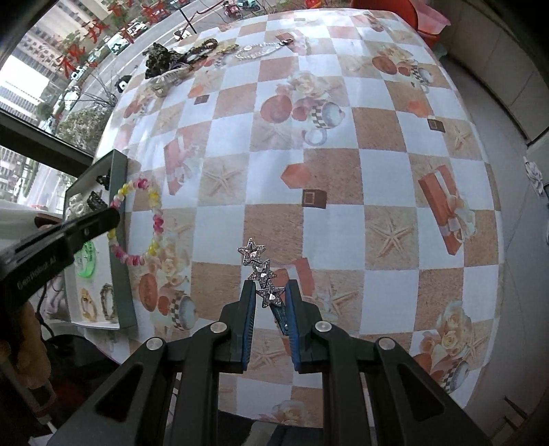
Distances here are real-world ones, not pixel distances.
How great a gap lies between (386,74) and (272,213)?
0.281 m

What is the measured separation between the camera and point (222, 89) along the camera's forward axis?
27.8 cm

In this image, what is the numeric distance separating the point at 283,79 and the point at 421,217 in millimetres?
266

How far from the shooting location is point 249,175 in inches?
9.43

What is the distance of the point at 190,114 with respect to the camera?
11.16 inches

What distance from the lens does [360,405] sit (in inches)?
1.55

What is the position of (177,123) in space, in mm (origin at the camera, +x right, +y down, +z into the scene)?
(-148, -180, 287)

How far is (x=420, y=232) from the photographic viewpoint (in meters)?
0.183

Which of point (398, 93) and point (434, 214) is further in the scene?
point (398, 93)

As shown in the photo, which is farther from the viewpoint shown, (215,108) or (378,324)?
(215,108)

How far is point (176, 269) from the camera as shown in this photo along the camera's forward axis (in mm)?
245

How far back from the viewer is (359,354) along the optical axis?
63 millimetres

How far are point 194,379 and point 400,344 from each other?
216 mm

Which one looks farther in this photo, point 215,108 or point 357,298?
point 215,108

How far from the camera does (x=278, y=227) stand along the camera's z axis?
0.728 feet

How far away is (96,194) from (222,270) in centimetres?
31.4

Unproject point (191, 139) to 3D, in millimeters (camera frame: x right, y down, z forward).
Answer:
(-113, -138, 272)

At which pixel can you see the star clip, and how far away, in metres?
[263,271], 0.132 metres
